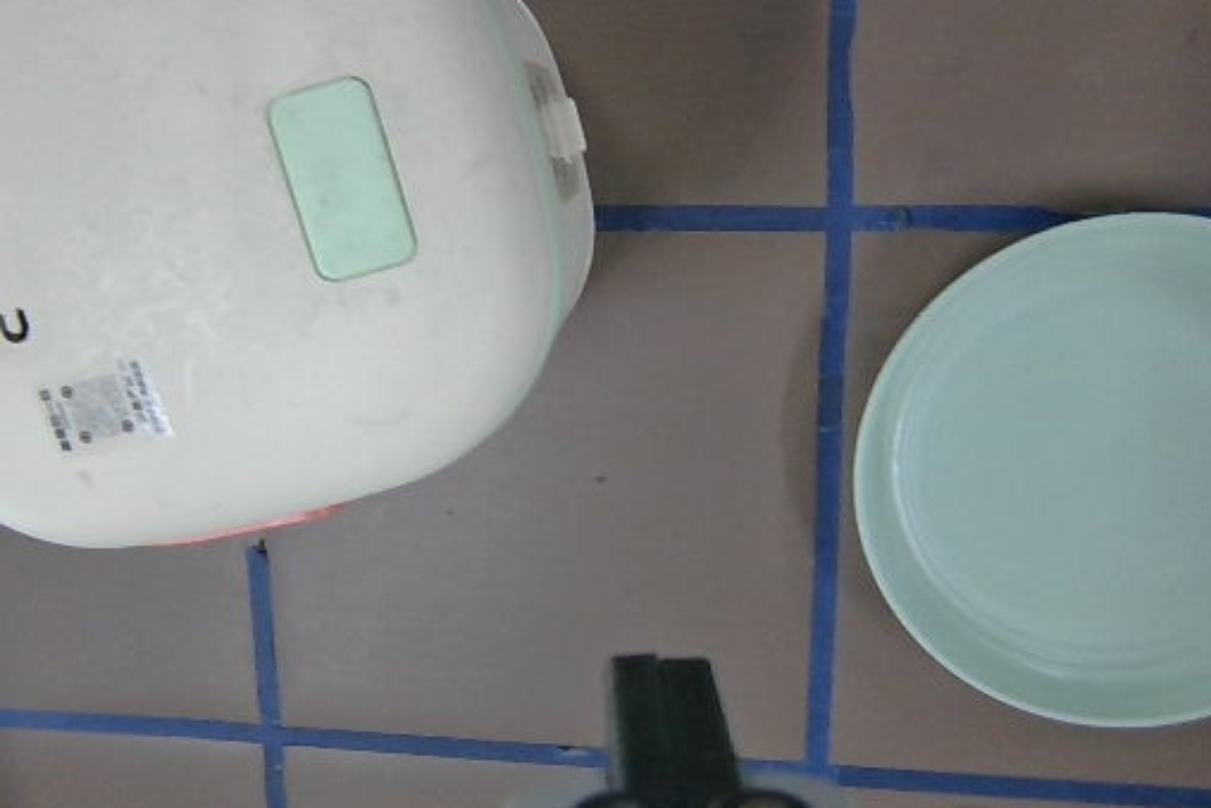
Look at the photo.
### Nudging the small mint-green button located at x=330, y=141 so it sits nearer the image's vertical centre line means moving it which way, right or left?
Right.

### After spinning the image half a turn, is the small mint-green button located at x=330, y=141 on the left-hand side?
No.

